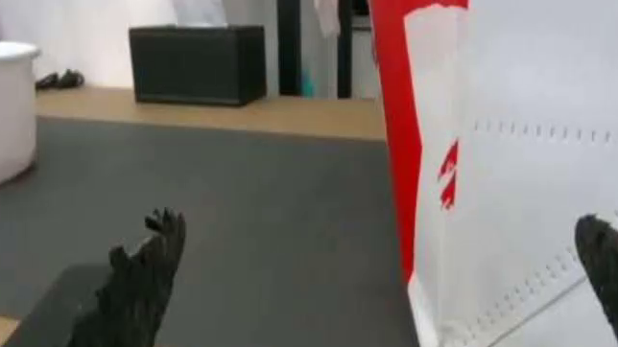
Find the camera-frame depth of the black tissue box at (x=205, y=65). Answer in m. approximately 0.782 metres
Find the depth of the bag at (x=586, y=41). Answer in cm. approximately 19.2 centimetres
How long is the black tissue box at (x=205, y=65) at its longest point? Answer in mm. approximately 229 millimetres
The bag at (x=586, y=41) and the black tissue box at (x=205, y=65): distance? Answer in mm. approximately 692 millimetres
